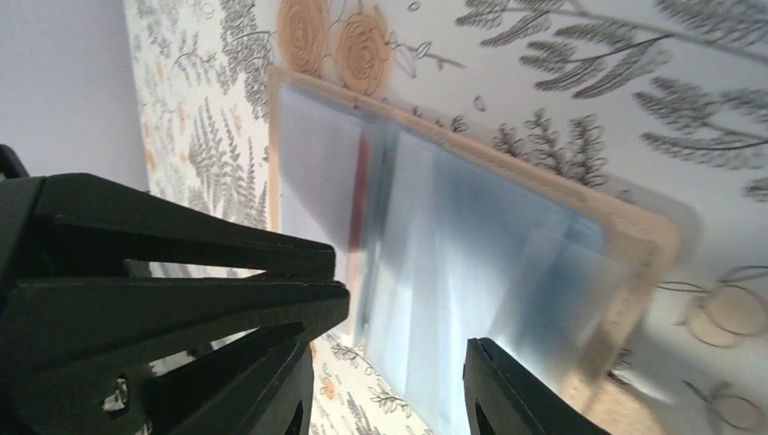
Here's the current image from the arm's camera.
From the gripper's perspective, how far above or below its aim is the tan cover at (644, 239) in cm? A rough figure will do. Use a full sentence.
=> In the gripper's frame, the tan cover sits relative to its pointing line, up or down, at 3 cm up.
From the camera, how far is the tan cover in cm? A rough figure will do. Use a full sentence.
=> From where the picture was taken, the tan cover is about 8 cm away.
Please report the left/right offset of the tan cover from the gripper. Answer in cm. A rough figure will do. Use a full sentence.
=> To be in line with the tan cover, the fingertips should slide 5 cm to the right.
